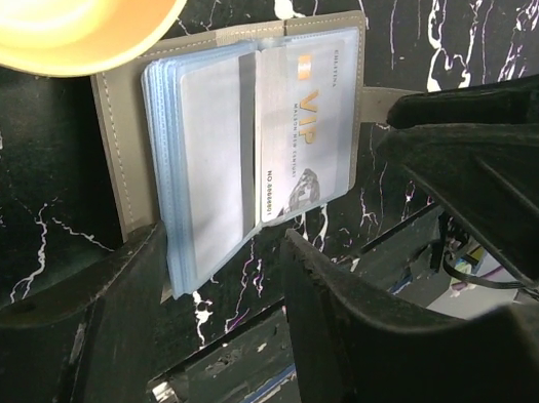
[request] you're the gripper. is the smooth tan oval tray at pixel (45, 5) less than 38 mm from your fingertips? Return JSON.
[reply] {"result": false}
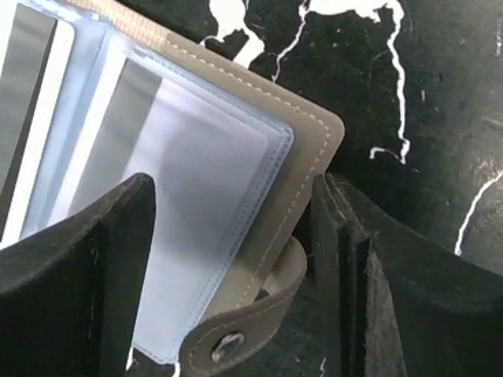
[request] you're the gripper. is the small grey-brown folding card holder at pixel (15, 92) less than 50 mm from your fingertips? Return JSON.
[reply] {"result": false}
